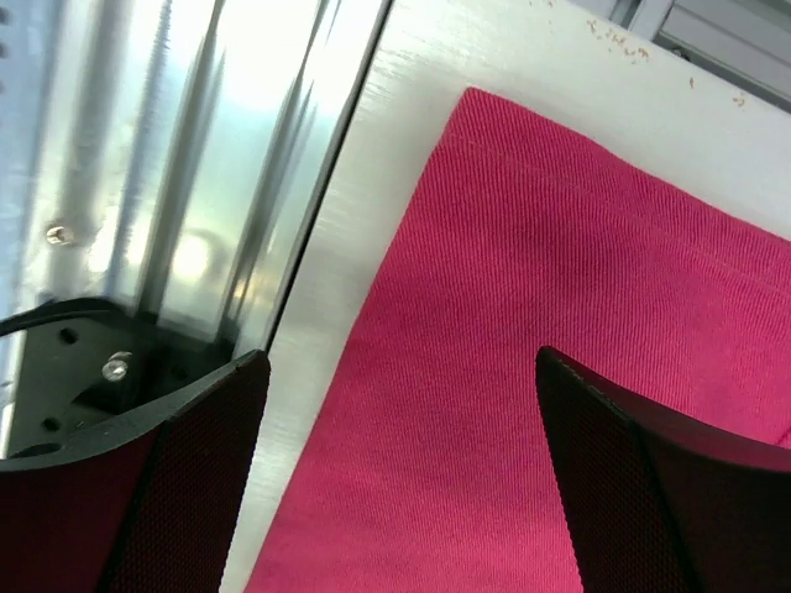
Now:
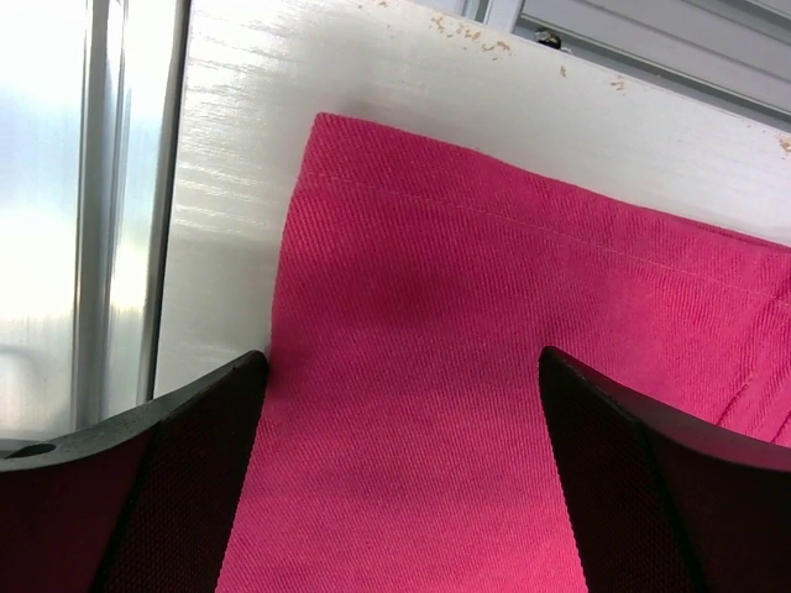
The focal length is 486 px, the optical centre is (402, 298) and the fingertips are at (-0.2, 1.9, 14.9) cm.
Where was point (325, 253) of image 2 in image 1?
[450, 204]
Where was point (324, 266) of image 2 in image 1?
[447, 215]
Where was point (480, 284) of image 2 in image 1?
[574, 256]
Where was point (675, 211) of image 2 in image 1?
[764, 226]
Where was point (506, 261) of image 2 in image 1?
[600, 239]
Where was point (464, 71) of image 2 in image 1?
[604, 70]
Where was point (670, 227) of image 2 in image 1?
[756, 239]
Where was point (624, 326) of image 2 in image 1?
[698, 324]
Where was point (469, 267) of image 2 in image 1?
[567, 238]
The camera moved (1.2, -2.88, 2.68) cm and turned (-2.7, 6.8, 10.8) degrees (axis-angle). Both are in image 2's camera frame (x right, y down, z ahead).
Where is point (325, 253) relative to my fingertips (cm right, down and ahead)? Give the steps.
In image 1: (450, 204)
Lens distortion: small
Without the rotation = (450, 204) rotated by (2.7, -6.8, -10.8) degrees = (372, 178)
Parallax in y = 178 - 253 = -75 px
Pixels from centre = 178 - 298 = -120 px
Depth = (focal length × move down - pixels from centre × move ahead) / parallax = (486 × (-2.88) - (-120) × 2.68) / (-75) = (-1399.68 - (-321.6)) / (-75) = -1078.08 / (-75) = 14.4 cm
Right of the camera = (x - centre x) × depth / focal length = (325 - 402) × 14.4 / 486 = -2.3 cm
Down from the camera = (y - centre y) × depth / focal length = (253 - 298) × 14.4 / 486 = -1.3 cm
Offset = (right, down, depth) - fingertips = (-2.3, -1.3, 14.4) - (-0.2, 1.9, 14.9) = (-2.1, -3.2, -0.5) cm
If I closed now, would that point be between the fingertips? no
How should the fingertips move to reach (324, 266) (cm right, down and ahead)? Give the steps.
In image 1: (447, 215)
Lens distortion: small
Without the rotation = (447, 215) rotated by (2.7, -6.8, -10.8) degrees = (371, 190)
Parallax in y = 190 - 266 = -76 px
Pixels from centre = 190 - 298 = -108 px
Depth = (focal length × move down - pixels from centre × move ahead) / parallax = (486 × (-2.88) - (-108) × 2.68) / (-76) = (-1399.68 - (-289.44)) / (-76) = -1110.24 / (-76) = 14.6 cm
Right of the camera = (x - centre x) × depth / focal length = (324 - 402) × 14.6 / 486 = -2.3 cm
Down from the camera = (y - centre y) × depth / focal length = (266 - 298) × 14.6 / 486 = -1.0 cm
Offset = (right, down, depth) - fingertips = (-2.3, -1.0, 14.6) - (-0.2, 1.9, 14.9) = (-2.1, -2.9, -0.3) cm
If I closed now, would that point be between the fingertips? no
